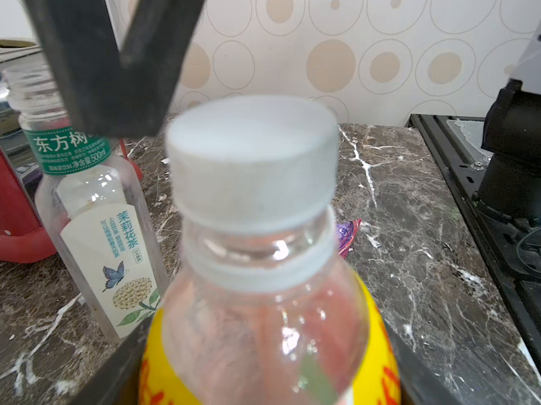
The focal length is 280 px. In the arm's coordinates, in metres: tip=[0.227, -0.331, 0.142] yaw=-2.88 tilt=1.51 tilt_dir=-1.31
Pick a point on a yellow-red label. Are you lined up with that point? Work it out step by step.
Yellow-red label: pixel (169, 402)
Spot straight below the gripper: below the image
Offset right in the image ≈ -0.020 m
Offset up in the image ≈ -0.028 m, after correcting for the viewing angle (in raw pixels, the point is above the landing spot)
Image right, in the arm's axes = (cos(yaw), sin(yaw)) = (cos(-2.88), sin(-2.88)) = (-0.966, -0.259)
Image up, in the arm's axes = (-sin(yaw), cos(yaw)) = (0.259, -0.966)
Move = offset right × image right + offset up × image up = -0.020 × (-0.966, -0.259) + (-0.028) × (0.259, -0.966) = (0.012, 0.032) m
New position = tip + move = (0.227, -0.331) + (0.012, 0.032) = (0.239, -0.299) m
Length of the move = √(0.012² + 0.032²) = 0.034 m
Lined up (within 0.02 m)? 0.034 ≥ 0.02, so no
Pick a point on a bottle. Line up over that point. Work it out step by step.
Bottle: pixel (88, 196)
Spot straight below the gripper: below the image
Offset right in the image ≈ -0.108 m
Offset up in the image ≈ 0.085 m
Image right, in the arm's axes = (cos(yaw), sin(yaw)) = (cos(-2.88), sin(-2.88)) = (-0.966, -0.259)
Image up, in the arm's axes = (-sin(yaw), cos(yaw)) = (0.259, -0.966)
Move = offset right × image right + offset up × image up = -0.108 × (-0.966, -0.259) + 0.085 × (0.259, -0.966) = (0.126, -0.054) m
New position = tip + move = (0.227, -0.331) + (0.126, -0.054) = (0.353, -0.385) m
Length of the move = √(0.126² + (-0.054)²) = 0.137 m
Already lined up (within 0.02 m)? 0.137 ≥ 0.02, so no
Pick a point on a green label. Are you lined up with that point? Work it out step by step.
Green label: pixel (68, 151)
Spot straight below the gripper: below the image
Offset right in the image ≈ -0.112 m
Offset up in the image ≈ 0.089 m
Image right, in the arm's axes = (cos(yaw), sin(yaw)) = (cos(-2.88), sin(-2.88)) = (-0.966, -0.259)
Image up, in the arm's axes = (-sin(yaw), cos(yaw)) = (0.259, -0.966)
Move = offset right × image right + offset up × image up = -0.112 × (-0.966, -0.259) + 0.089 × (0.259, -0.966) = (0.131, -0.057) m
New position = tip + move = (0.227, -0.331) + (0.131, -0.057) = (0.358, -0.388) m
Length of the move = √(0.131² + (-0.057)²) = 0.143 m
Lined up (within 0.02 m)? 0.143 ≥ 0.02, so no
